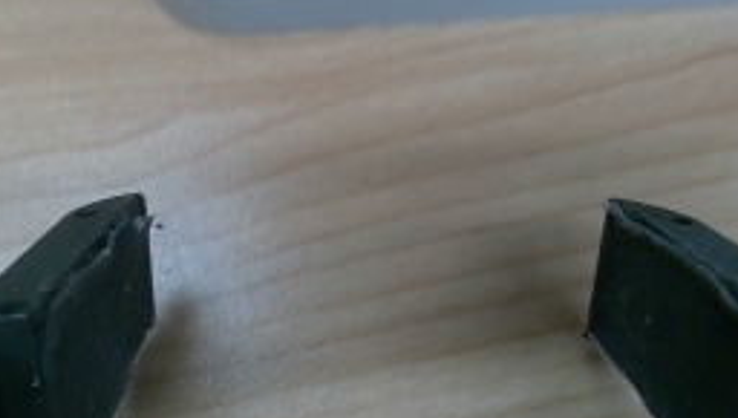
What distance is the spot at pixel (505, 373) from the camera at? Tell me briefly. Its depth is about 10.6 cm.
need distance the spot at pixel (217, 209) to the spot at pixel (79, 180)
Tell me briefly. Best guess: 2.8 cm.
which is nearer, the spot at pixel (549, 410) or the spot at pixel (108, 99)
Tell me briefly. The spot at pixel (549, 410) is the nearer one.
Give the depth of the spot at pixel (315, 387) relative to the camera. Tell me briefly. The spot at pixel (315, 387) sits about 10.3 cm away.
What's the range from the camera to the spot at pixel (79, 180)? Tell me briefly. Roughly 11.6 cm.
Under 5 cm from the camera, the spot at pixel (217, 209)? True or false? false
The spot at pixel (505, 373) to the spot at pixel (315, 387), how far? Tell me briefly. The distance is about 3.2 cm.
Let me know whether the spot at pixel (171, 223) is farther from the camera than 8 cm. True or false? true
